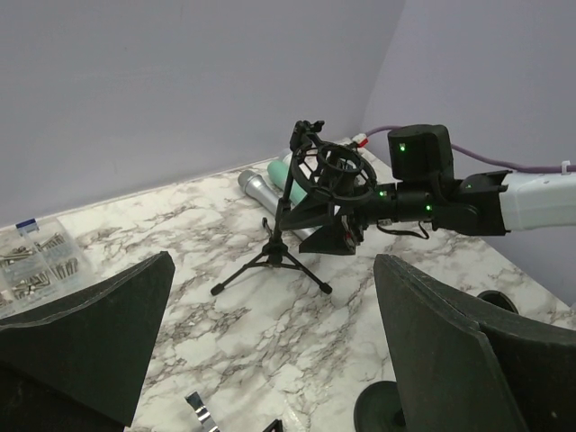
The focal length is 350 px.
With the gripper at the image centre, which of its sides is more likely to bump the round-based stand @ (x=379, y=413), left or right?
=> right
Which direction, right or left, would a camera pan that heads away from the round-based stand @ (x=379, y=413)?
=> left
